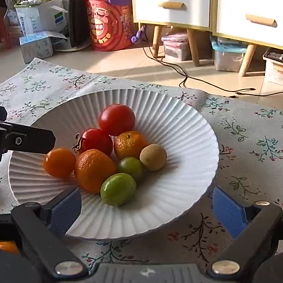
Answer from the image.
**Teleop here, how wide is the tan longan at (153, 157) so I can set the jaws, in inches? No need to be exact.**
1 in

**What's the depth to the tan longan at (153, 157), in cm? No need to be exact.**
25 cm

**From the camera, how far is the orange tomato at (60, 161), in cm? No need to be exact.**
24 cm

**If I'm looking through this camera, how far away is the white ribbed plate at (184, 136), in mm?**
280 mm

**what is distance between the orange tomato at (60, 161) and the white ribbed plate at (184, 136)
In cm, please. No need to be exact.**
13 cm

